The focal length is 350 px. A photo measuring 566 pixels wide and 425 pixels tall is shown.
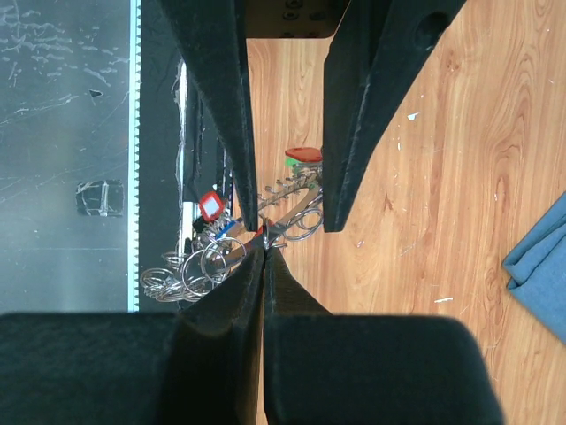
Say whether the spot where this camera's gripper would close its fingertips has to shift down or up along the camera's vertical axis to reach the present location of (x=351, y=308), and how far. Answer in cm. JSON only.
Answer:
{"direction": "down", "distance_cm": 11.4}

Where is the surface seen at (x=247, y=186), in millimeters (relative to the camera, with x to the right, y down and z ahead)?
(-11, -8, 116)

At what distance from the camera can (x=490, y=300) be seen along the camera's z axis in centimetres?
47.7

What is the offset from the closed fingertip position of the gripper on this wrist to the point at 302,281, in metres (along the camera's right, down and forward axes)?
(0.035, 0.075, 0.309)

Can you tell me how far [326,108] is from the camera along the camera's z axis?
13.6 centimetres

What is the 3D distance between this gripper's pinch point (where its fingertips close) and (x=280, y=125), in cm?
31.2

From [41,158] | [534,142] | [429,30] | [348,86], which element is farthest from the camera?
[534,142]

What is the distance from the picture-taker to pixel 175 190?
434 mm

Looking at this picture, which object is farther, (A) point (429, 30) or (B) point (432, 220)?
(B) point (432, 220)

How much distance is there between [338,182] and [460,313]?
452mm

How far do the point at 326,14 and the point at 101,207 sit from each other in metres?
0.400

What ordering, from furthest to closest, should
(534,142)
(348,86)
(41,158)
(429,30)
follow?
(534,142), (41,158), (348,86), (429,30)

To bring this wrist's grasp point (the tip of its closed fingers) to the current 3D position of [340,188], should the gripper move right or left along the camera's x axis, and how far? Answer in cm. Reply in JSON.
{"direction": "right", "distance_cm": 2.8}

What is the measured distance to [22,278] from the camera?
436mm

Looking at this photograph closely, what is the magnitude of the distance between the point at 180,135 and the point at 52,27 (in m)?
0.193

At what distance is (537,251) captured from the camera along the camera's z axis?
17.91 inches

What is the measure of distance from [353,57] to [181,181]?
363 mm

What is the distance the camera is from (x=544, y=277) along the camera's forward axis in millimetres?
454

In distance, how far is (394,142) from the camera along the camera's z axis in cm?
44.5

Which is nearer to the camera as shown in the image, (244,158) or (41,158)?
(244,158)

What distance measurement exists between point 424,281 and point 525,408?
0.253 meters

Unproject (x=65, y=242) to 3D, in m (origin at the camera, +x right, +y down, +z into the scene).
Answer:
(-0.274, 0.041, 0.434)

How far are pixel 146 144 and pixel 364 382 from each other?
443 mm

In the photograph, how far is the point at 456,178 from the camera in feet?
1.491

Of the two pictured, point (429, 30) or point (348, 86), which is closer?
point (429, 30)

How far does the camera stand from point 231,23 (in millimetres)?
79

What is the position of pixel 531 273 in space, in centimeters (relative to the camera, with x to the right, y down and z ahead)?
(33.5, 8.4, 45.5)
